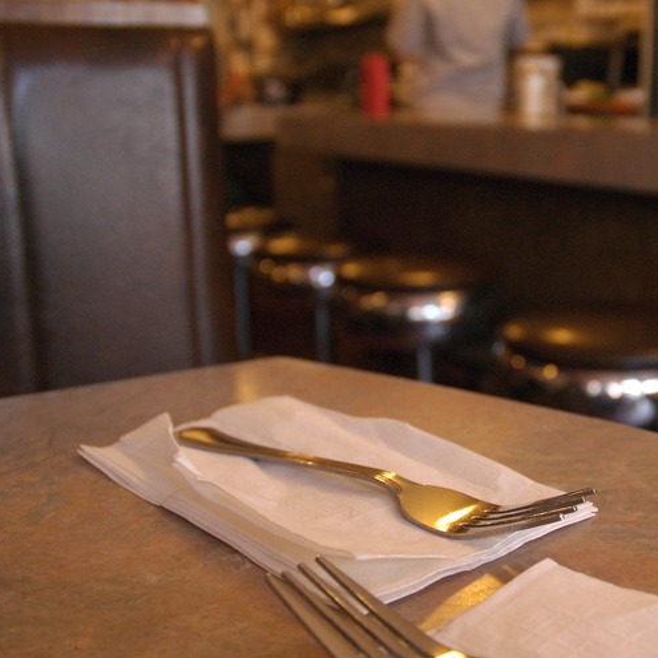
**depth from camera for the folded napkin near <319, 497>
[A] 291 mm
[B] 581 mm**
B

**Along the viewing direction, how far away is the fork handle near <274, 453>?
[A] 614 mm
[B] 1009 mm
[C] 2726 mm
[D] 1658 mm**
A

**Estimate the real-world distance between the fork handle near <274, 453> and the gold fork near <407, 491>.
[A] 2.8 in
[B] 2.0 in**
A

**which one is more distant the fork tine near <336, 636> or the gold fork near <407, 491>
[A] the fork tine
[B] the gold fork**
B

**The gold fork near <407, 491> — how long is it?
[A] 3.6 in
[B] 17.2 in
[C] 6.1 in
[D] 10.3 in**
C

